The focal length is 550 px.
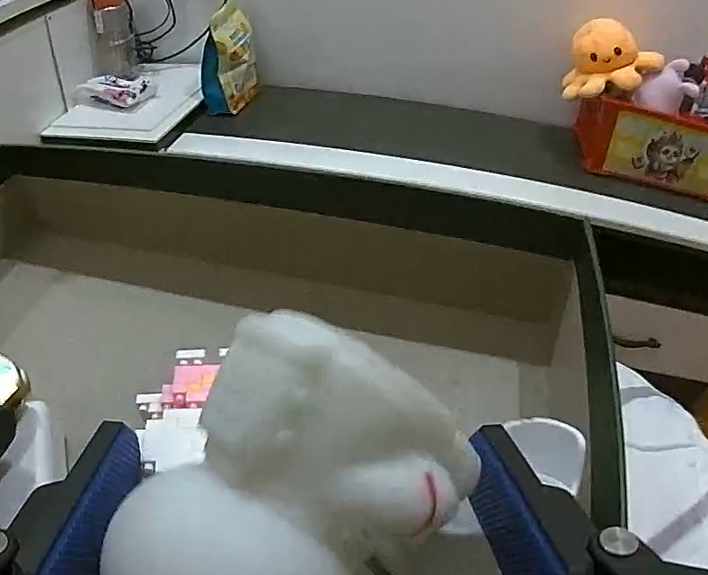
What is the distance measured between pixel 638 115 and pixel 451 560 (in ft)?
3.17

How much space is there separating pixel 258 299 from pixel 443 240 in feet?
0.26

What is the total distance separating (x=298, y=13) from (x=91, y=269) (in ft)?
3.35

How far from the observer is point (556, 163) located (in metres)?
0.98

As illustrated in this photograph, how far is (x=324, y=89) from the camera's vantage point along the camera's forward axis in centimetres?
118.2

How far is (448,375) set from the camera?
0.20 meters

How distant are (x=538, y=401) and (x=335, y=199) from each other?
0.351 feet

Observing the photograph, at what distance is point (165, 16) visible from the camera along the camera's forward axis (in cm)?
111.5

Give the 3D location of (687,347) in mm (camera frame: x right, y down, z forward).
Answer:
(663, 114, 949)

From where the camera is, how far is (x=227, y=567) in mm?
71

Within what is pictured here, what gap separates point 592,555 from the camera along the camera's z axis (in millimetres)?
73

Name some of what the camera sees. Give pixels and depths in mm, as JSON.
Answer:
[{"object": "white figurine", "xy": [275, 522], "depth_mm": 79}, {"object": "red toy crate", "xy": [657, 149], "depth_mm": 887}]

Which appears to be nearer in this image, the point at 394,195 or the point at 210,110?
the point at 394,195

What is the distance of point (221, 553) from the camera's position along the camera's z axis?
0.07m

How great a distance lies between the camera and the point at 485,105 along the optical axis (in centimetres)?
113.1

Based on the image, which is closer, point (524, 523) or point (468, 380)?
point (524, 523)

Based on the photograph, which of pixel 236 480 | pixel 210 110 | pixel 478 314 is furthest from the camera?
pixel 210 110

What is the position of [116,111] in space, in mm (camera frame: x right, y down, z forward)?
(-470, -356, 999)
